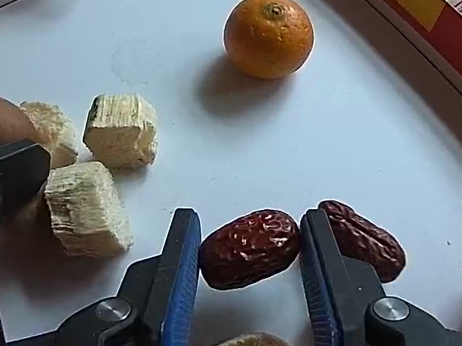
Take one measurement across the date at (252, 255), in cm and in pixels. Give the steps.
True size ~ 1.7 cm
Edge pixels: (236, 219), (262, 278)
Apparent size = sqrt((262 - 236)**2 + (278 - 219)**2) = 64 px
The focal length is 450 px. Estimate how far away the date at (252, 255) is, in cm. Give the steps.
Distance = focal length * true size / apparent size = 450 * 1.7 / 64 = 12.0 cm
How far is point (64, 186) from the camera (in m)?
0.121
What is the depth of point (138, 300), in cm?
8.4
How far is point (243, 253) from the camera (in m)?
0.112
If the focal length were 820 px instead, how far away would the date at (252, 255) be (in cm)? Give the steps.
Distance = focal length * true size / apparent size = 820 * 1.7 / 64 = 21.8 cm
